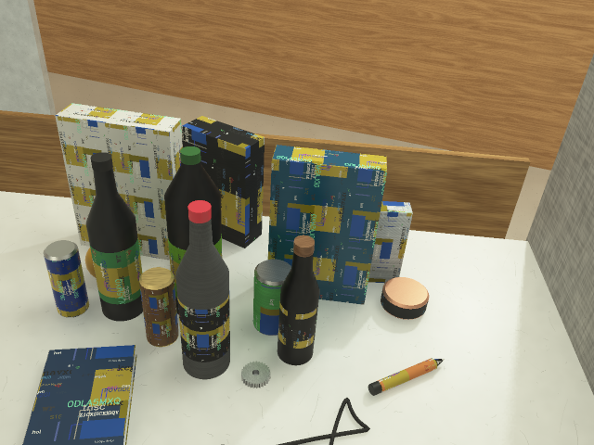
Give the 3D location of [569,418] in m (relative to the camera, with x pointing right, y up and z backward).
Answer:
(0.418, -0.301, -0.874)

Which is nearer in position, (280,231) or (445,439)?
(445,439)

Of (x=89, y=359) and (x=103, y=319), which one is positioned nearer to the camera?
(x=89, y=359)

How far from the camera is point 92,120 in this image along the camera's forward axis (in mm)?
979

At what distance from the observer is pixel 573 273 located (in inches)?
40.38

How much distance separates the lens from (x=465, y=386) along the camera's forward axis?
2.998 feet

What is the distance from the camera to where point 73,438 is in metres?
0.77

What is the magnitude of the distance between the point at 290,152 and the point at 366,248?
0.699 ft

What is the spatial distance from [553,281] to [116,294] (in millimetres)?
814

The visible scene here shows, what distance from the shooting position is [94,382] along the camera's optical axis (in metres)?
0.85

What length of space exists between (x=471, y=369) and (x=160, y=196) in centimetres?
62.1

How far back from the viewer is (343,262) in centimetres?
100.4

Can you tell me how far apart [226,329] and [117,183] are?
1.217 feet

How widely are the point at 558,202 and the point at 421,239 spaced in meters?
0.28

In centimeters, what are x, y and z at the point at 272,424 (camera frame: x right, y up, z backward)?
(-3.6, -29.6, -83.5)

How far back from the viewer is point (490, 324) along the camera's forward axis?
40.63 inches

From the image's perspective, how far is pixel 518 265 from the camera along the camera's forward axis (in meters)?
1.18

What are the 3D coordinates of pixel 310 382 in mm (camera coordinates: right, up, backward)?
(21, -253, -901)

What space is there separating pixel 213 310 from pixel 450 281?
52.7cm

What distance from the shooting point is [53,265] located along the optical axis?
0.91 meters
